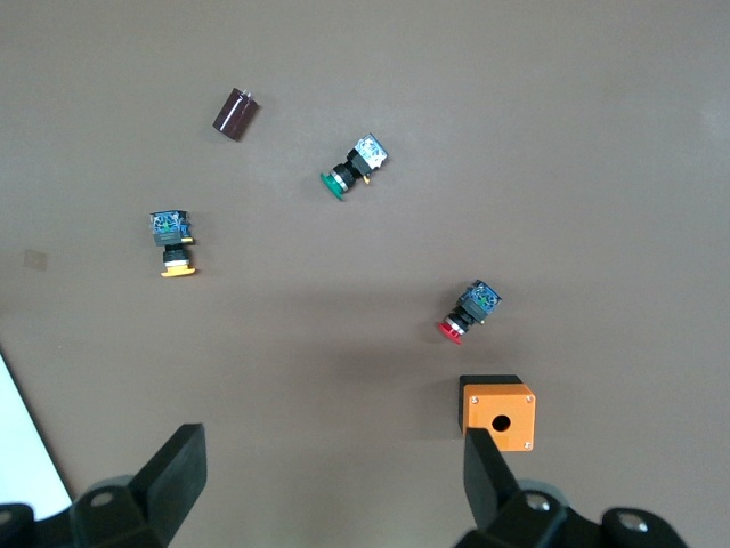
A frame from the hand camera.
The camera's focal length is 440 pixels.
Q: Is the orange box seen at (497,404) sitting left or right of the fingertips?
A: right
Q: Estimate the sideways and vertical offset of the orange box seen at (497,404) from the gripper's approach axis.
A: 165 mm to the right, then 129 mm down
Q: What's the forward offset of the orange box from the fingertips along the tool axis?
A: 333 mm
